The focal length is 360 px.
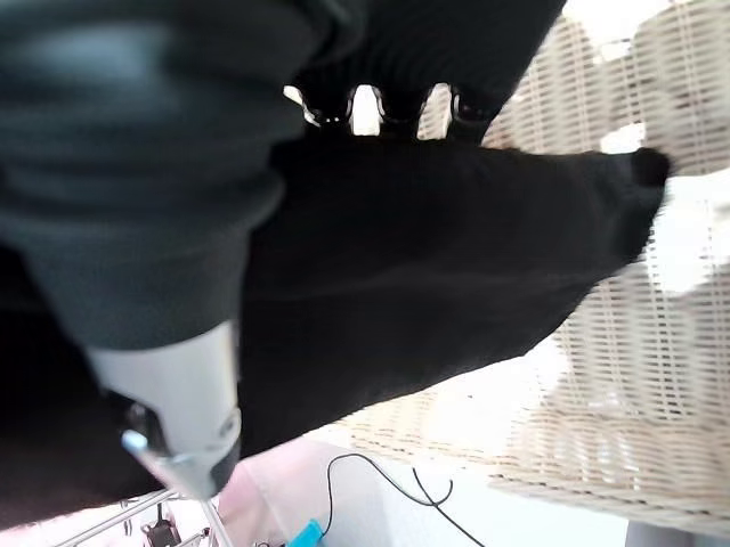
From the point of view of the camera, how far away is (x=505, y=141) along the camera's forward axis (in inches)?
10.17

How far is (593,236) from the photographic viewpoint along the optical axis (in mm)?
169

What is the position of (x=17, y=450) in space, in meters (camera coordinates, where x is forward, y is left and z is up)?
(0.085, 0.079, -0.038)

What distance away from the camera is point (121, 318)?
0.062 m

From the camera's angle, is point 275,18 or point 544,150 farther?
point 544,150

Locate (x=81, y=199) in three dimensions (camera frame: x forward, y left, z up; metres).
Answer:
(0.051, 0.038, 0.013)

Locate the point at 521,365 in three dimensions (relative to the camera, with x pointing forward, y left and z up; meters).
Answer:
(0.298, -0.143, -0.061)

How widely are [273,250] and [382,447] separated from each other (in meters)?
0.275

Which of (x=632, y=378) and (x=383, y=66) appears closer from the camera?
(x=383, y=66)

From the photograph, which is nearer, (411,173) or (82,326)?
(82,326)

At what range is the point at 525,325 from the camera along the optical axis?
7.48 inches

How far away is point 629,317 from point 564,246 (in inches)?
5.45

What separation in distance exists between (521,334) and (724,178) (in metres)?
0.152

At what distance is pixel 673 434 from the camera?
0.783ft

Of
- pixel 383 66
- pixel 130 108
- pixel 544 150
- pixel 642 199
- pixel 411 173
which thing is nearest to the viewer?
pixel 130 108

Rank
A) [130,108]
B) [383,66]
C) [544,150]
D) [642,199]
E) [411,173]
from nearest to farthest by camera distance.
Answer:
[130,108], [383,66], [411,173], [642,199], [544,150]

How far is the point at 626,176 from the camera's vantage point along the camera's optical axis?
0.561 ft

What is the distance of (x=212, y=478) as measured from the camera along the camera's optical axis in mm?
88

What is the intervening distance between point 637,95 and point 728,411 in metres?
0.207

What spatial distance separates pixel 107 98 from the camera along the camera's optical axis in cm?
4.5

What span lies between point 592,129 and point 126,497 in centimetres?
30.4

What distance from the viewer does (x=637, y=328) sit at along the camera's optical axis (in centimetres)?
24.8
